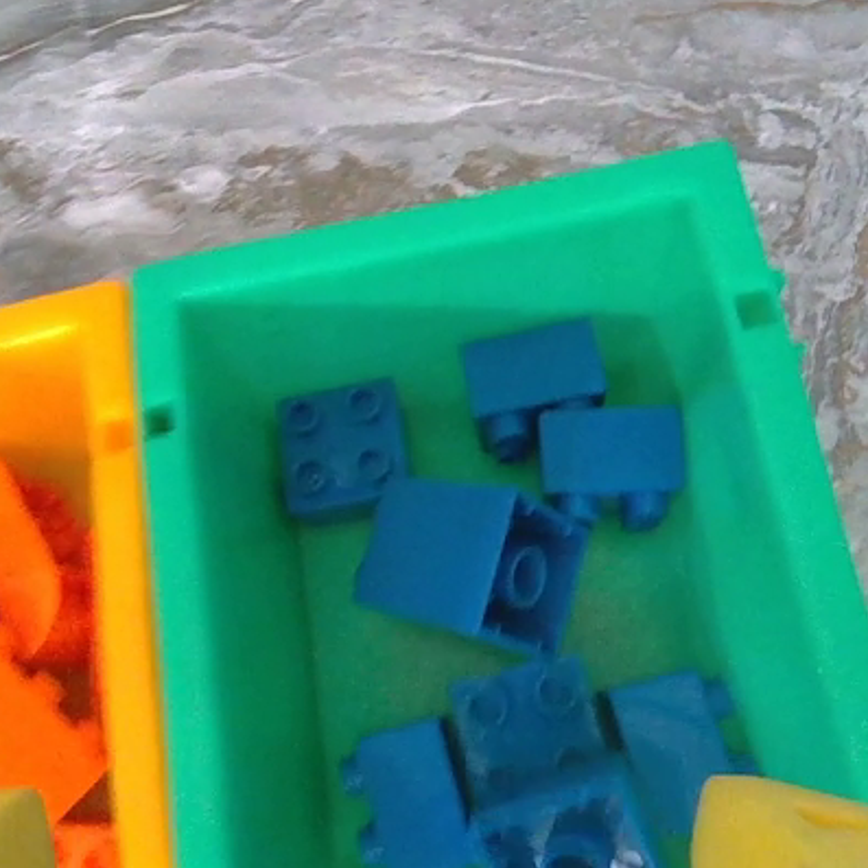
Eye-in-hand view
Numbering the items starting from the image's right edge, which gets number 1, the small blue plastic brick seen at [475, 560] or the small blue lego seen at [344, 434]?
the small blue plastic brick

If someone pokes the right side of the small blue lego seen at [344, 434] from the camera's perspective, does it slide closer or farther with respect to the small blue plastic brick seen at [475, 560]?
farther

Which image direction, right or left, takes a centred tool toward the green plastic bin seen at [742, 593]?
right

